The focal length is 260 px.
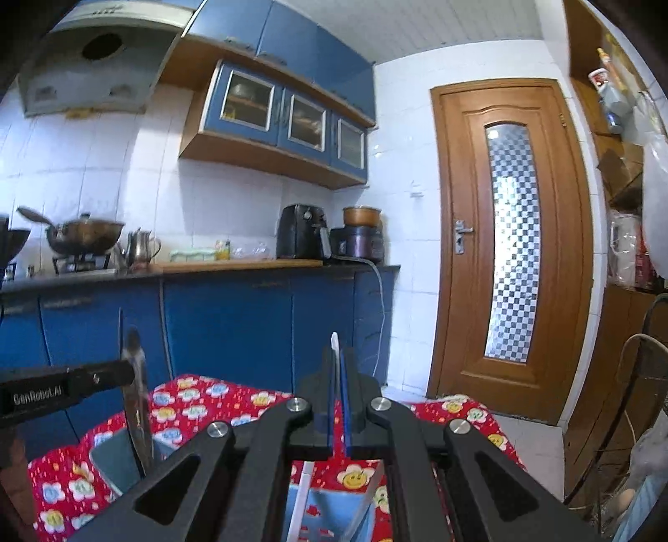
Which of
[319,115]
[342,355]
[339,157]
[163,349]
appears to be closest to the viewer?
[342,355]

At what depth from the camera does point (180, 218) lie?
100.5 centimetres

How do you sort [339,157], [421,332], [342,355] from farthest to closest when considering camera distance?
[421,332] → [339,157] → [342,355]

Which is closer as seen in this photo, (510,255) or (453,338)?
(510,255)

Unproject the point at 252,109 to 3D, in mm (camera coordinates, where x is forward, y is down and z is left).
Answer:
(887, -802, 364)

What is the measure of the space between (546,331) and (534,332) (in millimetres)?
71

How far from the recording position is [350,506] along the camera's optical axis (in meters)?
0.112

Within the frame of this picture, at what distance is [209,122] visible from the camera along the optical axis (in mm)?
758

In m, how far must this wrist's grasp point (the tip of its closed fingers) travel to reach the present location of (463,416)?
0.329

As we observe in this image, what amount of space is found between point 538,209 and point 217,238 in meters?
1.628

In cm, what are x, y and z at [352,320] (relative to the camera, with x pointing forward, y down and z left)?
(123.1, 15.0, -8.4)

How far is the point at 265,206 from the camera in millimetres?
1358

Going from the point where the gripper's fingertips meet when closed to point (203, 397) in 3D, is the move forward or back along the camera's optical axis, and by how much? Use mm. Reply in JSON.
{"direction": "forward", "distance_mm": 241}

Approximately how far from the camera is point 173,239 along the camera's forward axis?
0.992 meters

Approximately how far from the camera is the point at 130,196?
799 mm

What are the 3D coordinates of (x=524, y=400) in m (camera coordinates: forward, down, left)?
(1.003, 0.597, -1.021)

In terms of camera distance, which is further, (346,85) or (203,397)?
(346,85)

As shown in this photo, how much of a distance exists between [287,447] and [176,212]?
1240 millimetres

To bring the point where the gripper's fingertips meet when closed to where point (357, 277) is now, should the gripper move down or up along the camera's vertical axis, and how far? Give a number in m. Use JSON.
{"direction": "up", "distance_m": 0.097}

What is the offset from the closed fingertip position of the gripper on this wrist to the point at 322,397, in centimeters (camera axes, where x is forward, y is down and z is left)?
(-4.4, 0.1, 0.5)

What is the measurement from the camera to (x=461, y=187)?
119.4 centimetres

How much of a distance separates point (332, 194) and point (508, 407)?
70.41 inches

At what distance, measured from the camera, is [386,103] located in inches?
55.19

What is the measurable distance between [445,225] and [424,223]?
0.431ft

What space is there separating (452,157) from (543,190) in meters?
0.551

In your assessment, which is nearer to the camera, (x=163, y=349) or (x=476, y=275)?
(x=163, y=349)

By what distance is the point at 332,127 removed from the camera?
4.120 feet
